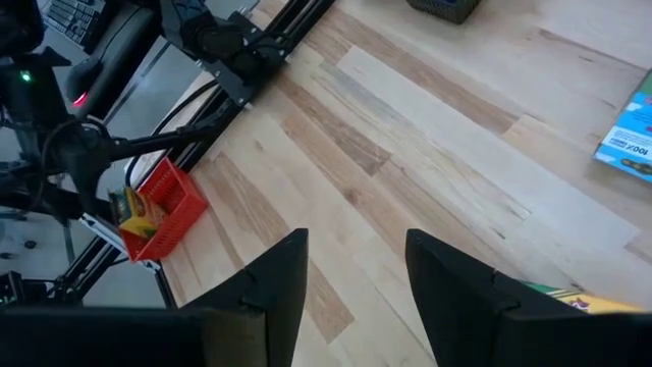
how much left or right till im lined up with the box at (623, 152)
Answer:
25.2 centimeters right
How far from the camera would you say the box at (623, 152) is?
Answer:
29.1 centimeters
